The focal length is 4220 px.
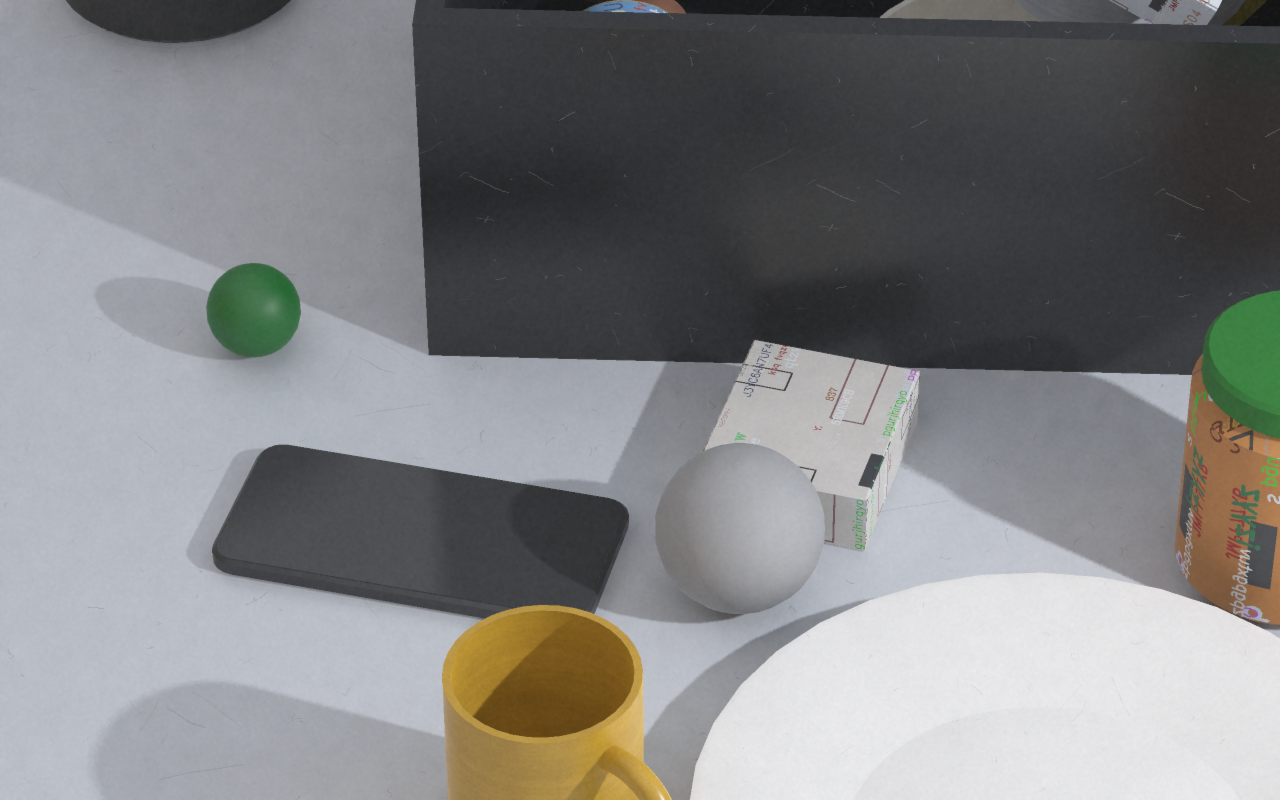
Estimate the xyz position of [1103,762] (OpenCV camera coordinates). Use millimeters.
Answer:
(175, 137, 1591)

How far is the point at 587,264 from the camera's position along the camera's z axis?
175.1 cm

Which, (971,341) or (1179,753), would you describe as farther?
(971,341)

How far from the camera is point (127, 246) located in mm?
1846

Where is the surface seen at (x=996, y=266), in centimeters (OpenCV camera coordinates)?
(14.7, -5.5, 174.2)

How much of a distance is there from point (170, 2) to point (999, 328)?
1.437ft

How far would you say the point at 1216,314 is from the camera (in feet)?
5.749

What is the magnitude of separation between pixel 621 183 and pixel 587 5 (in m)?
0.276

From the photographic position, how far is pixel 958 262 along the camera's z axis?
1.741m

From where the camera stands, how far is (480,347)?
1783mm

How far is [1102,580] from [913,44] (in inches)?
8.86

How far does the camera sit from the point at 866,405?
1716mm

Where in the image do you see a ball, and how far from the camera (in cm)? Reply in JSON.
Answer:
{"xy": [253, 310], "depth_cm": 175.9}

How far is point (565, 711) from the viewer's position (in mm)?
1571

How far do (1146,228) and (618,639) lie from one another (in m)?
0.331

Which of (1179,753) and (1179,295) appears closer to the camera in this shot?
(1179,753)

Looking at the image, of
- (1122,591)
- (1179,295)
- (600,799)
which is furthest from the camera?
(1179,295)

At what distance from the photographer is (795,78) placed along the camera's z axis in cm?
168.6
